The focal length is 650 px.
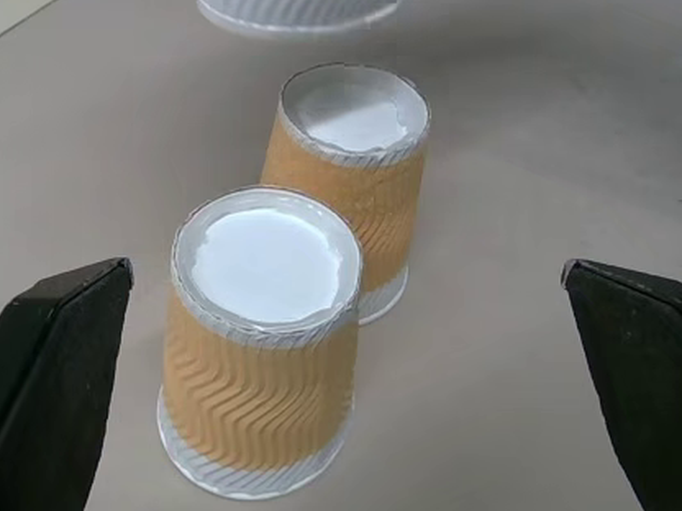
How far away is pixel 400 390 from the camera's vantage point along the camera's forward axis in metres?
0.238

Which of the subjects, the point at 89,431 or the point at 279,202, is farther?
the point at 279,202

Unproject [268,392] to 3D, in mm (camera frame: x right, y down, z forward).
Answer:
(-20, 37, 175)

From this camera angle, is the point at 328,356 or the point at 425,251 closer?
the point at 328,356

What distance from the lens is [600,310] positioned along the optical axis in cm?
9.3

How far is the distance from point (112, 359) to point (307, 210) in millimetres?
98

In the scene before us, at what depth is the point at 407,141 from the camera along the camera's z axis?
211mm

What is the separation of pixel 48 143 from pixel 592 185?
26.8 cm

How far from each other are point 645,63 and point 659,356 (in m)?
0.386

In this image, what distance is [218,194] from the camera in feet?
0.959

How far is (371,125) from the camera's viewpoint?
21.3 centimetres

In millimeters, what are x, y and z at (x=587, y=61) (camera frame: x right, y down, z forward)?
(151, -120, 404)

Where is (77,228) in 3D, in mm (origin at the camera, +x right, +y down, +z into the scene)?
(-113, -12, 269)

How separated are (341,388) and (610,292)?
12.1 cm

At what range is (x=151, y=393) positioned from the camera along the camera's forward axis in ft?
0.738

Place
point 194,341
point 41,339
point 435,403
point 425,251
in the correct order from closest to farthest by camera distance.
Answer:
point 41,339
point 194,341
point 435,403
point 425,251

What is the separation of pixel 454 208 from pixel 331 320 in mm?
155

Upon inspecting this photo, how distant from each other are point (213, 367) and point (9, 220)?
0.497 feet

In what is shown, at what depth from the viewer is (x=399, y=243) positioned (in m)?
0.243

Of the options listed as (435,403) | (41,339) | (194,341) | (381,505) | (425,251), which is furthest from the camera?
(425,251)

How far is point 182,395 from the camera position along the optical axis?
18.9cm

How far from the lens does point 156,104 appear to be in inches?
12.91

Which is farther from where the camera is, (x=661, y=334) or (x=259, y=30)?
(x=259, y=30)
